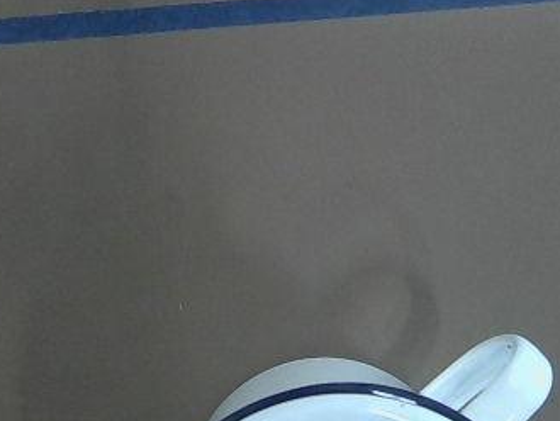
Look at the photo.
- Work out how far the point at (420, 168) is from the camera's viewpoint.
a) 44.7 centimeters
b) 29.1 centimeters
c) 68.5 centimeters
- b
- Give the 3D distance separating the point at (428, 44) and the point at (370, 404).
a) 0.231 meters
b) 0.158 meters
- b
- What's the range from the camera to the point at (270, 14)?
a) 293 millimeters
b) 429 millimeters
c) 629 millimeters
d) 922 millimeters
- a
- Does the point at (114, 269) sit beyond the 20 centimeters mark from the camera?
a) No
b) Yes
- b
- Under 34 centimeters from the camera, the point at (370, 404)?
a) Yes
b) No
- a
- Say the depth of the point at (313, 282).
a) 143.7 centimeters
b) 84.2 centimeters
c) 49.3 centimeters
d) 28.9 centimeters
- d
